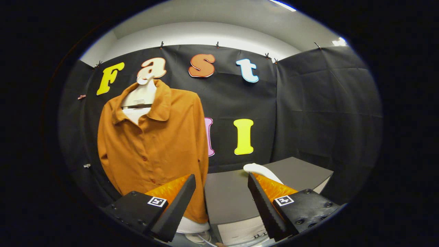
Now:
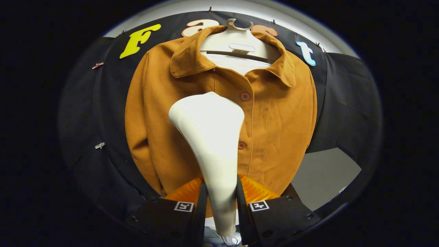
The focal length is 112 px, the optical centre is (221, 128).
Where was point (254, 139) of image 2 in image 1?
[151, 155]
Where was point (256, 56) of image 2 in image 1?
[149, 103]
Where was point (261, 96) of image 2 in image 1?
[148, 130]
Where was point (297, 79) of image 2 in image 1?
[174, 112]
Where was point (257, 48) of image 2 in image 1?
[150, 98]
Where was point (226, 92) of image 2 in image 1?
[132, 130]
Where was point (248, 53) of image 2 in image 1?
[144, 103]
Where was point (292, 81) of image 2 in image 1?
[165, 116]
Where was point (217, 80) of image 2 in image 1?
[127, 124]
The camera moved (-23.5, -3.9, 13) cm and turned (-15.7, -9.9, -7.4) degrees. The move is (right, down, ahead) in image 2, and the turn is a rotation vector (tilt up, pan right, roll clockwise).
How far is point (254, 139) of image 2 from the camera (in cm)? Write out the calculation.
Same point in image 1: (151, 155)
Lens distortion: too large to triangulate
Depth by eye: about 20.1 cm
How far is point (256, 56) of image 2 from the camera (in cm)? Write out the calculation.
Same point in image 1: (149, 103)
Lens distortion: too large to triangulate
Depth by eye: about 17.0 cm
